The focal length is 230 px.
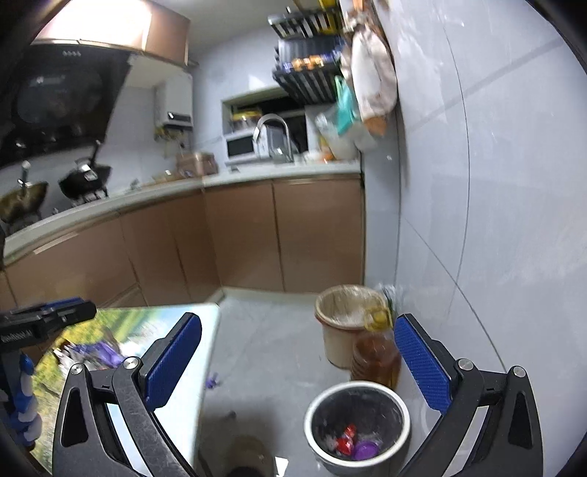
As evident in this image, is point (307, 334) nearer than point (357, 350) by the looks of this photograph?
No

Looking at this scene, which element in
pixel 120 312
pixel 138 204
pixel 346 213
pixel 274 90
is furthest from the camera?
pixel 274 90

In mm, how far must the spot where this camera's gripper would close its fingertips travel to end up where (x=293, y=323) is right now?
1114

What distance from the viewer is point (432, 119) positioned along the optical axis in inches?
13.80

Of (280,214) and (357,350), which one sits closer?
(357,350)

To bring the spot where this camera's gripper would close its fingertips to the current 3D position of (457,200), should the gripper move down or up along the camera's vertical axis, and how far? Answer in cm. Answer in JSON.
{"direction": "up", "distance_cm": 11.8}

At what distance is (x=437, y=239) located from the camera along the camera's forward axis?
408 mm

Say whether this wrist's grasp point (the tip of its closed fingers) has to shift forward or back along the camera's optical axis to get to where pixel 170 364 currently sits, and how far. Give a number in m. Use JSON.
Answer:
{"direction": "back", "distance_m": 0.057}

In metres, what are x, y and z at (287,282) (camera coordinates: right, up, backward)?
(-0.056, -0.189, -1.303)

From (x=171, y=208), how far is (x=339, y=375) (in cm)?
109.4

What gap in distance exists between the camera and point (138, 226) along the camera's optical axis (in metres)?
0.799

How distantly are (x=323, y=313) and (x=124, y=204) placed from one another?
36.34 inches

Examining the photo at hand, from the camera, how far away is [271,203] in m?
1.156

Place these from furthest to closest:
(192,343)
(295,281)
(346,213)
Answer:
(295,281) → (346,213) → (192,343)

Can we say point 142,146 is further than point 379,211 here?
Yes

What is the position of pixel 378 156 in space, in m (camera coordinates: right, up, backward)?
(0.316, 0.360, -0.787)

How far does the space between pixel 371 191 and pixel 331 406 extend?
2.513 feet

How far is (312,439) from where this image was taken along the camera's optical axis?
0.365 m

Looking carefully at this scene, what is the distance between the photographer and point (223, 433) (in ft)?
1.863

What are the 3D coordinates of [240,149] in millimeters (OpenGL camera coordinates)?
(-446, 787, -1624)

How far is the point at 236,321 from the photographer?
1.222 m

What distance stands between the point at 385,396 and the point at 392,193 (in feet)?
2.356

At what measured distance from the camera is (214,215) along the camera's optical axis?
127.6 centimetres

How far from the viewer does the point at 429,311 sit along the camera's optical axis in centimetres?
43.1

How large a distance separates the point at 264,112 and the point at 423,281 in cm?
188.7

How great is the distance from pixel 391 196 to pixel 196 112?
1794 mm

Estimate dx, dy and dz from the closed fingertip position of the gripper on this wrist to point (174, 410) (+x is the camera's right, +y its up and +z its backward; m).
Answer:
(-0.205, -0.230, -0.133)
